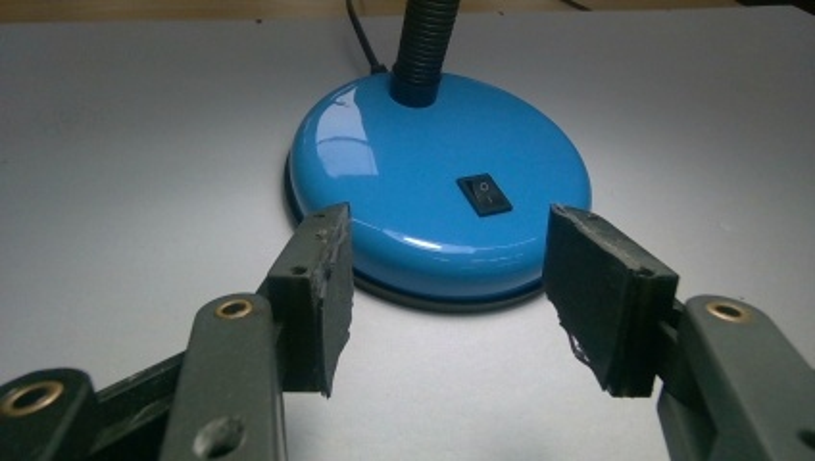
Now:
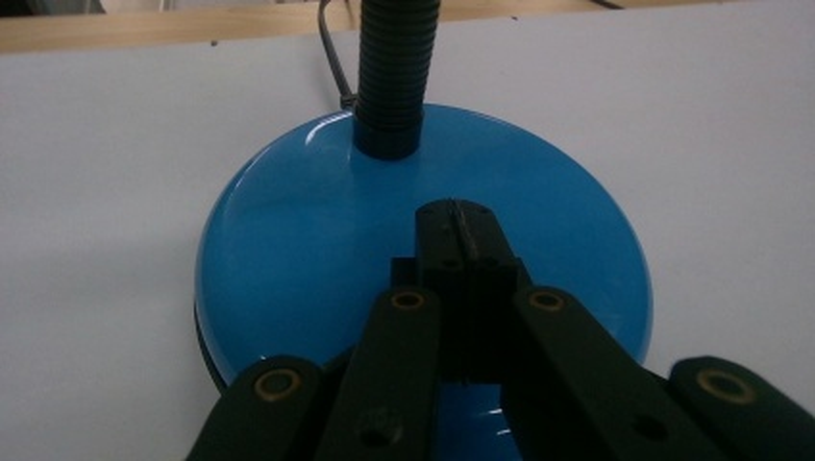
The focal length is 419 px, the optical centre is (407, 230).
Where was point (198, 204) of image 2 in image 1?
[272, 138]
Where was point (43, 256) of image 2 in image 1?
[169, 166]
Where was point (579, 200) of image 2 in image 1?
[545, 138]
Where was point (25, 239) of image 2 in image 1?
[153, 154]
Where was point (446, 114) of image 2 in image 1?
[453, 80]
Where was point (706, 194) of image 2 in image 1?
[638, 148]
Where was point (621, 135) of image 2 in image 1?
[581, 105]
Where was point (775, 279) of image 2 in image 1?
[677, 202]
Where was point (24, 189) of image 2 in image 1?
[141, 122]
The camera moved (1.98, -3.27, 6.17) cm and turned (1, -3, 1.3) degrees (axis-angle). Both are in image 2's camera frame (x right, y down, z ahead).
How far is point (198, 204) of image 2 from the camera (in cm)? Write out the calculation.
Match in image 1: (272, 138)
Lens distortion: small
With the camera's turn undone = (272, 138) rotated by (-1, 3, -1.3) degrees = (294, 150)
Shift in x = 294 - 198 = 96 px
Pixels from centre = 294 - 407 = -113 px
Depth = (focal length * move right - pixels from centre * move ahead) / shift = (419 * 1.98 - (-113) * 6.17) / 96 = (829.62 - (-697.21)) / 96 = 1526.83 / 96 = 15.9 cm
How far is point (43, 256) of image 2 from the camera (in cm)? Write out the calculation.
Match in image 1: (169, 166)
Lens distortion: small
With the camera's turn undone = (169, 166) rotated by (-1, 3, -1.3) degrees = (196, 180)
Shift in x = 196 - 43 = 153 px
Pixels from centre = 196 - 407 = -211 px
Depth = (focal length * move right - pixels from centre * move ahead) / shift = (419 * 1.98 - (-211) * 6.17) / 153 = (829.62 - (-1301.87)) / 153 = 2131.49 / 153 = 13.9 cm
